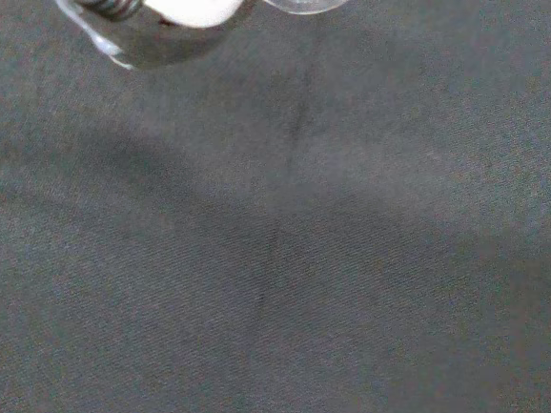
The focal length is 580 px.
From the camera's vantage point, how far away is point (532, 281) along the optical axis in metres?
0.192

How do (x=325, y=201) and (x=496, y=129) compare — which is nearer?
(x=325, y=201)

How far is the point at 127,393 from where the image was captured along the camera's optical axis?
15.1cm

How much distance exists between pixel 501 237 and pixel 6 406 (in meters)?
0.155

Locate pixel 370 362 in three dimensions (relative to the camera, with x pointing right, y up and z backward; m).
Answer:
(0.027, -0.045, -0.169)

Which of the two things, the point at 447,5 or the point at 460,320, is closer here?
the point at 460,320

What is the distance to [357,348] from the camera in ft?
0.556

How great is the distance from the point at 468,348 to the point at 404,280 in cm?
2.7

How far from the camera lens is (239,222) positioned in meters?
0.176

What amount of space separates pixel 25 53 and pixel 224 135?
6.6cm

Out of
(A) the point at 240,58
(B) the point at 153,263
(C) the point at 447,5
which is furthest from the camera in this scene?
(C) the point at 447,5

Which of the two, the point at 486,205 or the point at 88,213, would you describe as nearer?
the point at 88,213

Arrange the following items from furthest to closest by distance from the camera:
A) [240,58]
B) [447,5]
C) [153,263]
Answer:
[447,5] > [240,58] > [153,263]

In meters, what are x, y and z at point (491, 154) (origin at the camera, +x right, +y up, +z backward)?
(0.077, 0.019, -0.209)

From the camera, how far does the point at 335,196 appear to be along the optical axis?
0.614 feet

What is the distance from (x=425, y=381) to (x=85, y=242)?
0.105 meters

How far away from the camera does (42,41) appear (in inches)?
7.25

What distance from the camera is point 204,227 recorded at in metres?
0.173

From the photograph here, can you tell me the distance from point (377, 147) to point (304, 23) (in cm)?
5.4

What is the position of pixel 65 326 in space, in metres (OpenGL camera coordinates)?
(-0.055, -0.031, -0.153)

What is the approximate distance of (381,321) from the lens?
17.5 centimetres

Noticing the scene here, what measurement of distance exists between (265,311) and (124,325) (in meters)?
0.039

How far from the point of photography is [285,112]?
195 millimetres
